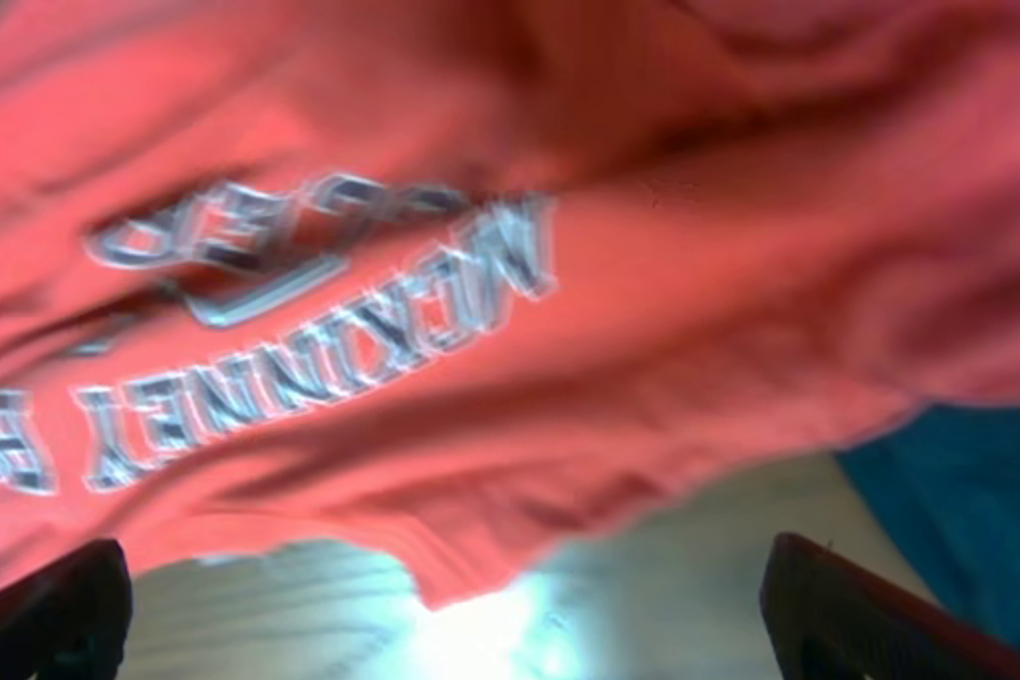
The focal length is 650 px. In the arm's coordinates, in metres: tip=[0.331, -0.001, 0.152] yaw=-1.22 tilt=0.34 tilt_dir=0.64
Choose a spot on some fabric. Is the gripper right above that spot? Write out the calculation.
Fabric: pixel (391, 276)
Where the gripper would land: (482, 400)
Error right in the picture ≈ -0.035 m
Error up in the picture ≈ 0.048 m
Picture right, in the arm's axes = (cos(yaw), sin(yaw)) = (cos(-1.22), sin(-1.22)) = (0.344, -0.939)
Picture up, in the arm's axes = (-sin(yaw), cos(yaw)) = (0.939, 0.344)
Move = error right × picture right + error up × picture up = -0.035 × (0.344, -0.939) + 0.048 × (0.939, 0.344) = (0.033, 0.049) m
Goal = tip + move = (0.331, -0.001) + (0.033, 0.049) = (0.364, 0.048) m
Distance to move = √(0.033² + 0.049²) = 0.059 m
Lined up (within 0.02 m)? 0.059 ≥ 0.02, so no
